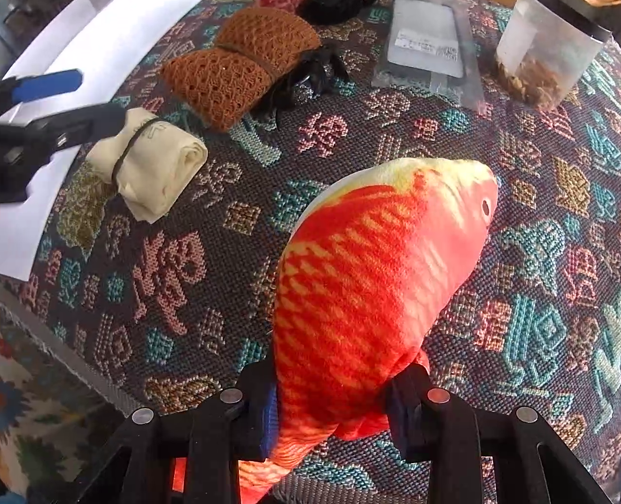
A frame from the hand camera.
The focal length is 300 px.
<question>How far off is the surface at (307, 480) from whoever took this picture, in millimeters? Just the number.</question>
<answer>145</answer>
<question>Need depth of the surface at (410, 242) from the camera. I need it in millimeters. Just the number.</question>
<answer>93</answer>
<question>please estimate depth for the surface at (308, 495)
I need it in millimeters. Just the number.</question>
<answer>143</answer>
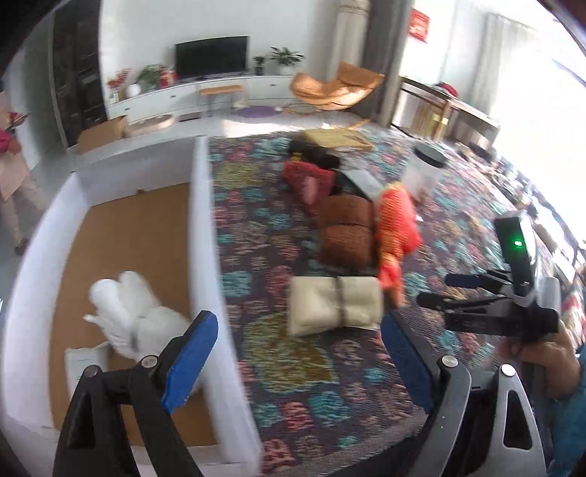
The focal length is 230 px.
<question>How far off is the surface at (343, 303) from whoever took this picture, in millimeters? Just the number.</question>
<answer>251</answer>
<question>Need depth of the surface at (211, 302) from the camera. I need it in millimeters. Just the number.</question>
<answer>169</answer>
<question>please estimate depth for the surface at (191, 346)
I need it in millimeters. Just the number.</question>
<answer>80</answer>
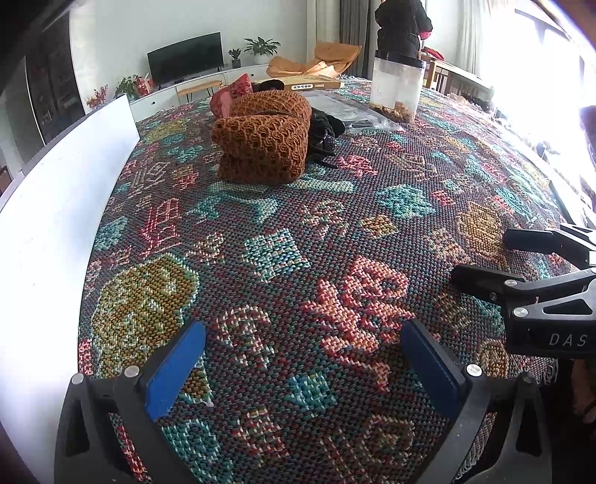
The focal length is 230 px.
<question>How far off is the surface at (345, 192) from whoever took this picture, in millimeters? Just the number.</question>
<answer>178</answer>
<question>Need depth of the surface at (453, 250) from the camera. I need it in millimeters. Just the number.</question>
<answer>140</answer>
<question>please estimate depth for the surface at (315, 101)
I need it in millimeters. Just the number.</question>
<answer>314</answer>
